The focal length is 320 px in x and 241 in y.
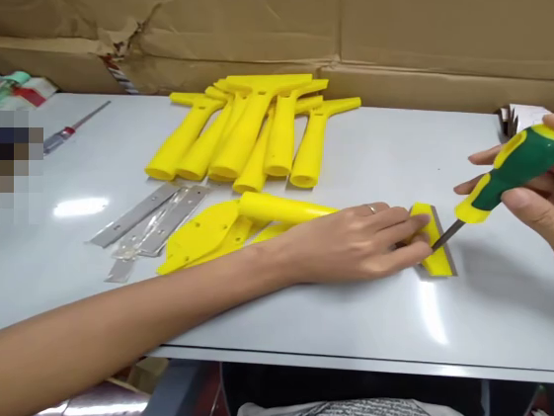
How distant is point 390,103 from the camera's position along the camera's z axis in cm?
40.0

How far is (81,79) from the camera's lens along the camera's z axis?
0.49 metres

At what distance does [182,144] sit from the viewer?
1.259ft

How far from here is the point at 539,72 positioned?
310 mm

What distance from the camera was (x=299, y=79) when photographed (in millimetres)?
378

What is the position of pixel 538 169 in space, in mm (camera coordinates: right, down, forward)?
(140, -28, 143)

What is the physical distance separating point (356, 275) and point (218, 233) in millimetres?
150

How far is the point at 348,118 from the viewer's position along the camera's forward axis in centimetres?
44.1

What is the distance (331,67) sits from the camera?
380mm

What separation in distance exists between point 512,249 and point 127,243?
36.5 cm

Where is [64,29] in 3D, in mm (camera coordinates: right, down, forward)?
(-234, -274, 444)

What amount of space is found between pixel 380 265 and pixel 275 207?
0.364 ft

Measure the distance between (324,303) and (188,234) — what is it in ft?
0.51

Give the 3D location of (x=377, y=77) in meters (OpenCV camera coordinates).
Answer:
(0.124, -0.214, 0.376)

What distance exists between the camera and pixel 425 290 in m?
0.25

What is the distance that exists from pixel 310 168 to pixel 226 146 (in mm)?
92

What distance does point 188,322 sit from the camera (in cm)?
26.3

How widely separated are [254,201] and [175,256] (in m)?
0.10
